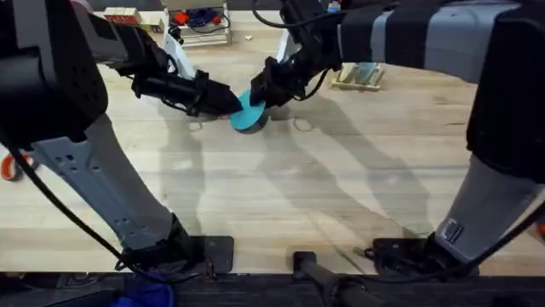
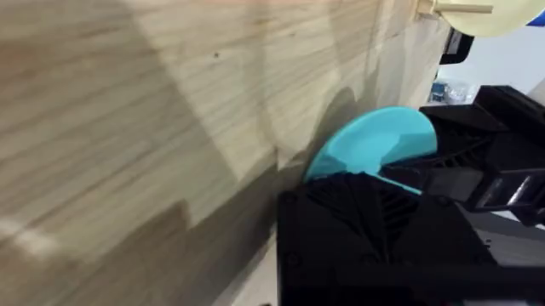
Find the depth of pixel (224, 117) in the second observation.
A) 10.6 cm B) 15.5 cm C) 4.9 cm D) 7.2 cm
A) 10.6 cm
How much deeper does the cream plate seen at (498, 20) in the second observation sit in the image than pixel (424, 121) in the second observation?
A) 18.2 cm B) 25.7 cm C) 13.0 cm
C) 13.0 cm
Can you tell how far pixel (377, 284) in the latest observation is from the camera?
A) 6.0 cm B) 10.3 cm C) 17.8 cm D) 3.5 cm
B) 10.3 cm
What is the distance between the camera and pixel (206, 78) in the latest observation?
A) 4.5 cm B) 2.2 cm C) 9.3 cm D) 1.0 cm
C) 9.3 cm
